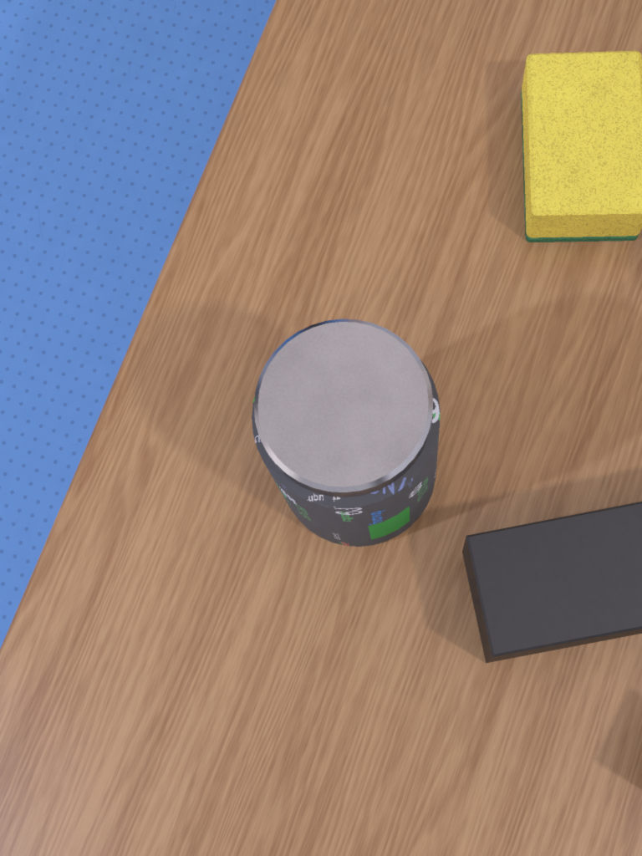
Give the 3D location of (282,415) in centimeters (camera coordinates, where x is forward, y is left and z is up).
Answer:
(51.5, 1.6, 0.5)

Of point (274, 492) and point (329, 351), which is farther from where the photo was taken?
point (274, 492)

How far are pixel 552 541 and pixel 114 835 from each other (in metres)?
0.266

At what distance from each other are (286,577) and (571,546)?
153mm

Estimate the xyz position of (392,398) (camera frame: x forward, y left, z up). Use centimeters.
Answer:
(51.4, -3.0, 1.2)

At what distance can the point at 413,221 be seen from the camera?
68.4 centimetres

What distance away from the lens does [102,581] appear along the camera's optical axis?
25.55 inches

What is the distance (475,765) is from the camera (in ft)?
2.009

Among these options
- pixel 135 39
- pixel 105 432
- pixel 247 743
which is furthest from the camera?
pixel 135 39

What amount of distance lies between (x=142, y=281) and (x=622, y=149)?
105.3 centimetres

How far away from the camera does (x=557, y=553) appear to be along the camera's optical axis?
577mm

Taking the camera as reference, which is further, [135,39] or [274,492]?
[135,39]

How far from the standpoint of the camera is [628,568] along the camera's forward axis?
573mm

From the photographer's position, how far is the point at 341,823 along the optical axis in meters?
0.610

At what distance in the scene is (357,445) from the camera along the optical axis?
510mm

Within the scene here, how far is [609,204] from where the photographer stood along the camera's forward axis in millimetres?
635

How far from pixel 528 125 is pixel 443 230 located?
73mm
